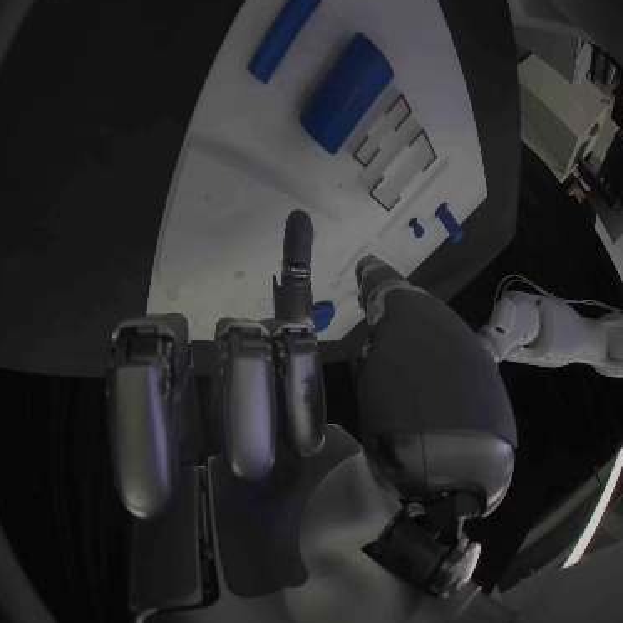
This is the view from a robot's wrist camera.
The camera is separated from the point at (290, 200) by 177 millimetres.
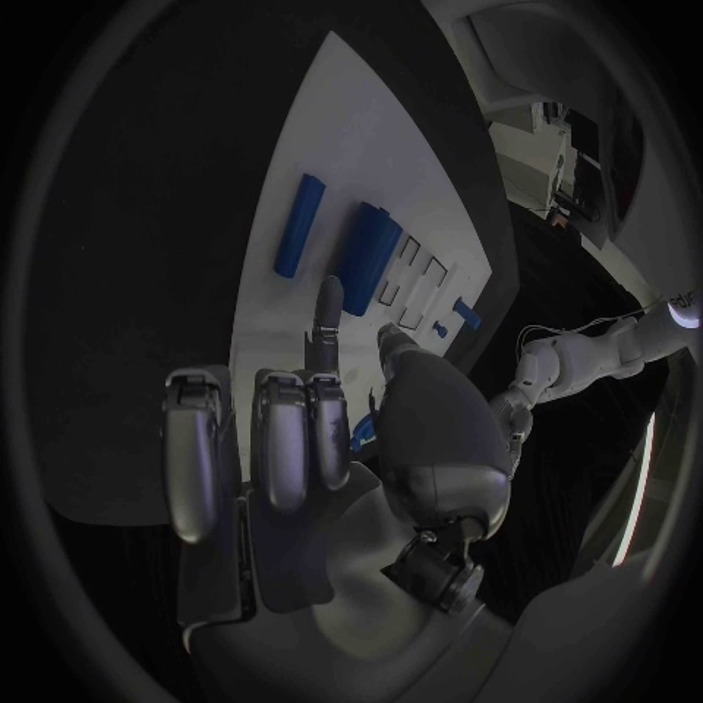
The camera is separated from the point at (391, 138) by 109 millimetres.
